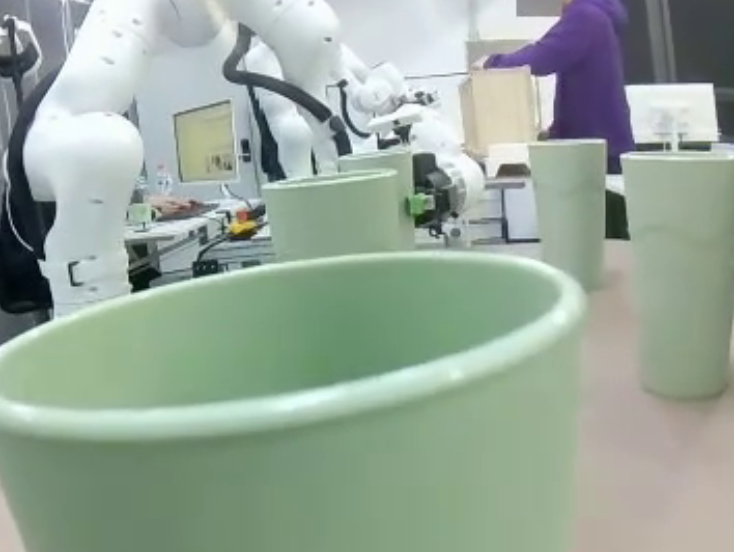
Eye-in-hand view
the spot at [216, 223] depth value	3.0 m
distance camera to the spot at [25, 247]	2.8 m
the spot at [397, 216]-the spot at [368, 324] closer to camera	The spot at [368, 324]
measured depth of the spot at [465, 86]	2.7 m
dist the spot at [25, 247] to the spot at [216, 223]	0.8 m
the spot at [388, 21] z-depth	5.8 m
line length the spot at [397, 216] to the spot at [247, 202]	3.4 m
